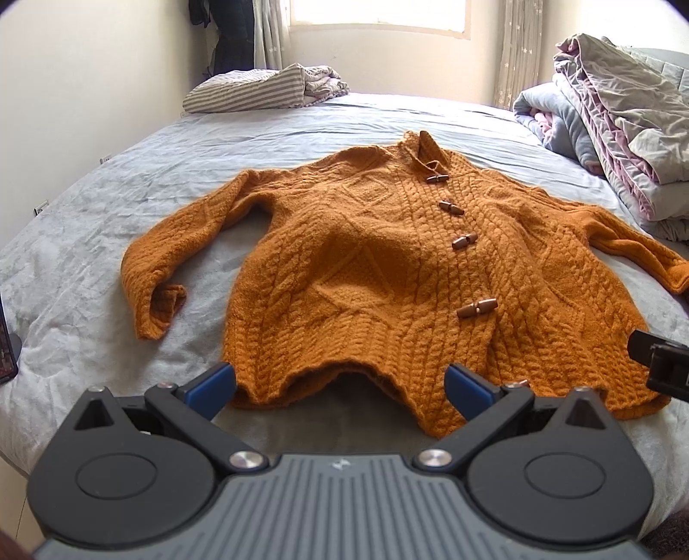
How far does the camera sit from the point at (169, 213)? 45.5 cm
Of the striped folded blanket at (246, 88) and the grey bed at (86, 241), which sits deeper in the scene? the striped folded blanket
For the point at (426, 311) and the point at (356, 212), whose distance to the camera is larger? the point at (356, 212)
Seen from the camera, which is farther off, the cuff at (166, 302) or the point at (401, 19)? the point at (401, 19)
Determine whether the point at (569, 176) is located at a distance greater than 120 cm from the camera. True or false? false
